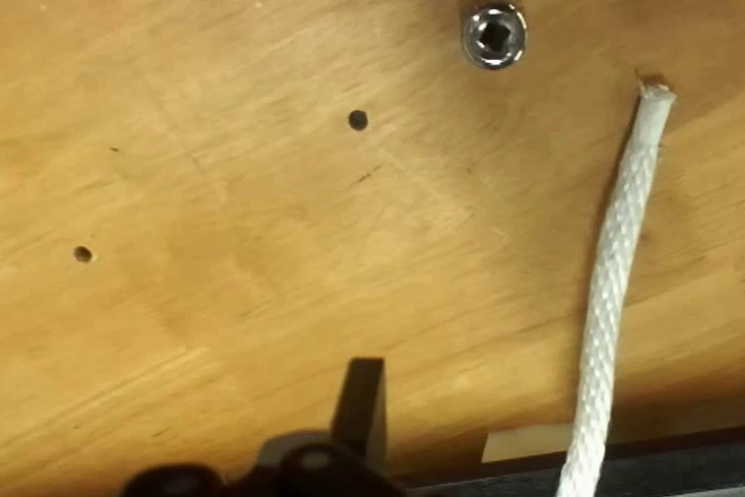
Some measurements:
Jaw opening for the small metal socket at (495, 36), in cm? About 2.6 centimetres.
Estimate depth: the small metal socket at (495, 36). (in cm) About 31.4 centimetres.
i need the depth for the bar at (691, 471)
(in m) Depth: 0.368 metres.
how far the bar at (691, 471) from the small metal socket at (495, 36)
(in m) Estimated: 0.226 metres.
